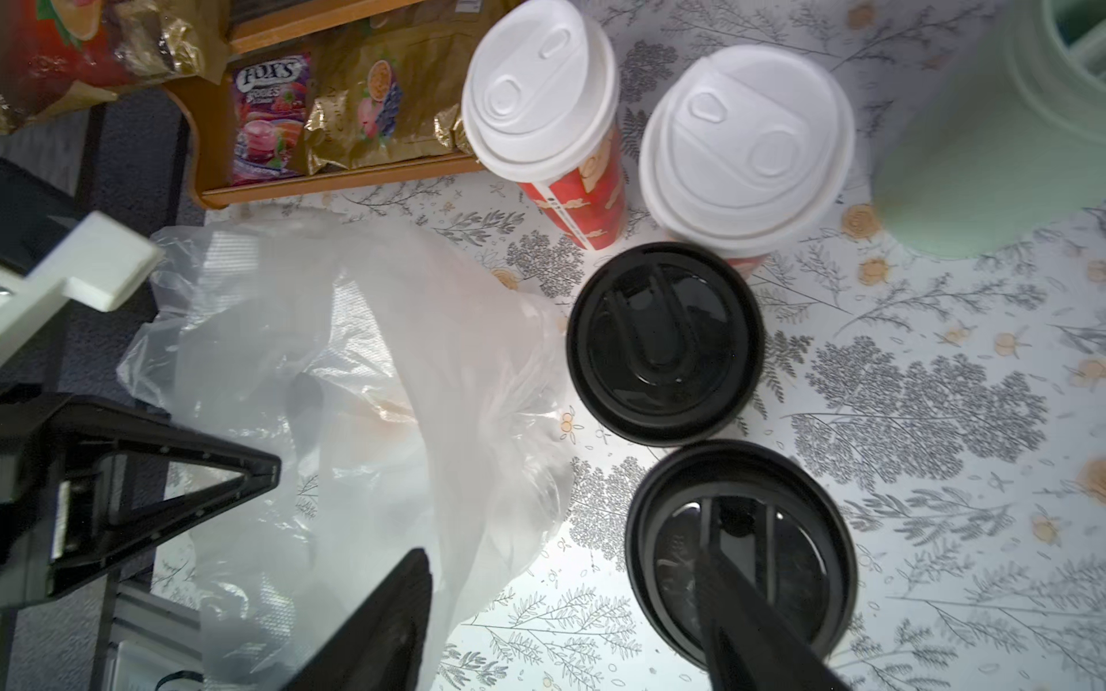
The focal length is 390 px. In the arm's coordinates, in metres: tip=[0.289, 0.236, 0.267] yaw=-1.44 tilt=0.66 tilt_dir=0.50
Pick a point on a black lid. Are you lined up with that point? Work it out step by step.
Black lid: at (785, 540)
Where the gripper would land if it went straight down: (639, 454)
Offset right in the image ≈ 0.067 m
Offset up in the image ≈ -0.009 m
Image right, in the arm's axes = (cos(yaw), sin(yaw)) = (cos(-1.44), sin(-1.44)) = (0.130, -0.991)
Image up, in the arm's axes = (-sin(yaw), cos(yaw)) = (0.991, 0.130)
Move = offset right × image right + offset up × image up = 0.067 × (0.130, -0.991) + (-0.009) × (0.991, 0.130) = (0.000, -0.068) m
New position = tip + move = (0.289, 0.236) + (0.000, -0.068) = (0.289, 0.168) m
Distance to move = √(0.000² + (-0.068)²) = 0.068 m
Lined up (within 0.02 m)? 0.068 ≥ 0.02, so no
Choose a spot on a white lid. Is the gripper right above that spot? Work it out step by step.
White lid: at (539, 99)
Where the gripper would land if it went straight down: (639, 454)
Offset right in the image ≈ -0.033 m
Offset up in the image ≈ 0.185 m
Image right, in the arm's axes = (cos(yaw), sin(yaw)) = (cos(-1.44), sin(-1.44)) = (0.130, -0.991)
Image up, in the arm's axes = (-sin(yaw), cos(yaw)) = (0.991, 0.130)
Move = offset right × image right + offset up × image up = -0.033 × (0.130, -0.991) + 0.185 × (0.991, 0.130) = (0.179, 0.057) m
New position = tip + move = (0.289, 0.236) + (0.179, 0.057) = (0.468, 0.293) m
Distance to move = √(0.179² + 0.057²) = 0.188 m
Lined up (within 0.02 m)? 0.188 ≥ 0.02, so no
